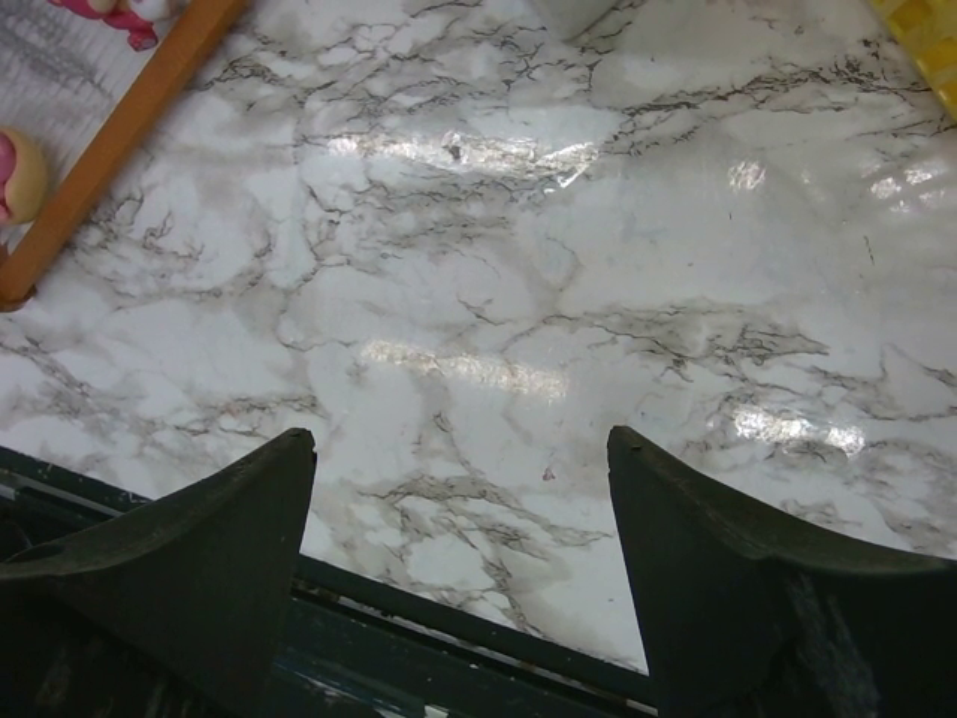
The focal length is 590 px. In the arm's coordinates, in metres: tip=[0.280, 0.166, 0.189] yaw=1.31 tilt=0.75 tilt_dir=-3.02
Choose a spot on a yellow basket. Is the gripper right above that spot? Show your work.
Yellow basket: pixel (921, 26)
Where the gripper would land: (579, 340)
Error right in the picture ~ 0.127 m
Error up in the picture ~ 0.124 m
Picture right, in the arm's axes = (cos(yaw), sin(yaw)) = (cos(1.31), sin(1.31)) = (0.258, 0.966)
Picture up, in the arm's axes = (-sin(yaw), cos(yaw)) = (-0.966, 0.258)
Move = error right * picture right + error up * picture up = 0.127 * (0.258, 0.966) + 0.124 * (-0.966, 0.258) = (-0.087, 0.155) m
Goal = tip + move = (0.280, 0.166) + (-0.087, 0.155) = (0.193, 0.321) m
Distance to move = sqrt((-0.087)**2 + 0.155**2) = 0.178 m
Lined up (within 0.02 m)? 0.178 >= 0.02, so no
